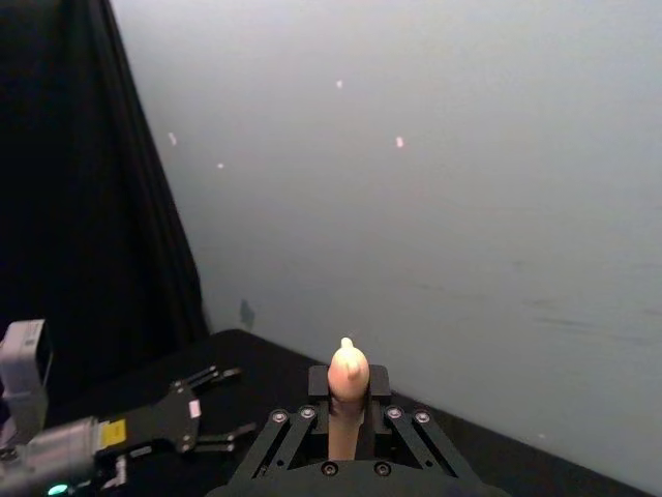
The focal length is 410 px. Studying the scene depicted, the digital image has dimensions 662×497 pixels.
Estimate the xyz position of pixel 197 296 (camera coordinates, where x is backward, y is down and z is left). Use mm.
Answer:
(-1047, 123, 339)

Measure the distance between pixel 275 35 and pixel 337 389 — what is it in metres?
0.55

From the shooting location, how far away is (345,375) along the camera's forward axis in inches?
5.69

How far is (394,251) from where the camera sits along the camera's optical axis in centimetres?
53.2

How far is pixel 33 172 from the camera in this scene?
84.1 centimetres

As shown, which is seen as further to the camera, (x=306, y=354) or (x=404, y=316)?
(x=306, y=354)

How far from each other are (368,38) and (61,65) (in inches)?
29.85

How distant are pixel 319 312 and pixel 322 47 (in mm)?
407

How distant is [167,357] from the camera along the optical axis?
86.6 centimetres

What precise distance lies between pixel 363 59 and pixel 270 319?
533 millimetres

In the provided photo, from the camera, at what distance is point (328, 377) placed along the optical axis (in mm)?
149

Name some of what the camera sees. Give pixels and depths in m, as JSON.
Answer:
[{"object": "spoon", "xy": [349, 386], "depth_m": 0.145}]

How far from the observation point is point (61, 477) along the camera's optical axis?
362mm

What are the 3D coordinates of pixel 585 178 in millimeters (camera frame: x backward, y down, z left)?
(-347, -60, -221)

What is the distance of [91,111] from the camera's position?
0.91 m

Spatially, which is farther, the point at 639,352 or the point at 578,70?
the point at 639,352

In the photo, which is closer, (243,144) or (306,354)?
(243,144)

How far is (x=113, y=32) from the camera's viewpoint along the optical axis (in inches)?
35.75
